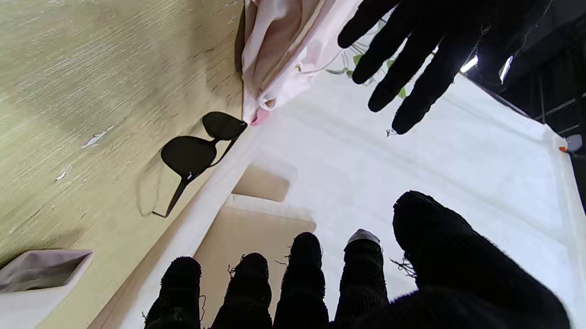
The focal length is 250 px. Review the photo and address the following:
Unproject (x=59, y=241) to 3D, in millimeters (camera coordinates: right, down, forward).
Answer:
(-199, 67, 215)

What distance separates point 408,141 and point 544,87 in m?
3.73

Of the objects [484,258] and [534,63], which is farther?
[534,63]

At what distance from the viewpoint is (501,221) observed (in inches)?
28.80

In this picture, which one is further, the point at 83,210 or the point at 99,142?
the point at 83,210

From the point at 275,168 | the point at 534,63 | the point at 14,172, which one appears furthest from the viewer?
the point at 534,63

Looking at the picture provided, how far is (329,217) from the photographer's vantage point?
60.6 cm

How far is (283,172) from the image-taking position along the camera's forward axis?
25.34 inches

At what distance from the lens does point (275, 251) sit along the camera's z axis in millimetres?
535

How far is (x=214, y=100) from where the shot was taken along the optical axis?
34.5 centimetres

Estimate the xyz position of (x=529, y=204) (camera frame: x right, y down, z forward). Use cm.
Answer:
(78.7, 13.3, 80.4)

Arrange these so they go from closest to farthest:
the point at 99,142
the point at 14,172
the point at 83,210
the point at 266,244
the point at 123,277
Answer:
the point at 14,172
the point at 99,142
the point at 83,210
the point at 123,277
the point at 266,244

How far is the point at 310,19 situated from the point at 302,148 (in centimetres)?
45.6

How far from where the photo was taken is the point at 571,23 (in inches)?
110.09

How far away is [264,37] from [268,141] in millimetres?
404

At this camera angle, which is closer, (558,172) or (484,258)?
(484,258)

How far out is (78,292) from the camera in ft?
1.00

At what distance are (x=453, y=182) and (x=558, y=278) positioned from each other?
0.37 metres

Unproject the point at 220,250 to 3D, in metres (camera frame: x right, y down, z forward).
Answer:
(-0.141, 0.181, 0.523)

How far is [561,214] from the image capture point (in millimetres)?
816

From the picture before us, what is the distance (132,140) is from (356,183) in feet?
1.84

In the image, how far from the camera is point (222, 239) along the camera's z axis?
21.06 inches

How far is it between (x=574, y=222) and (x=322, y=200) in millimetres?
893
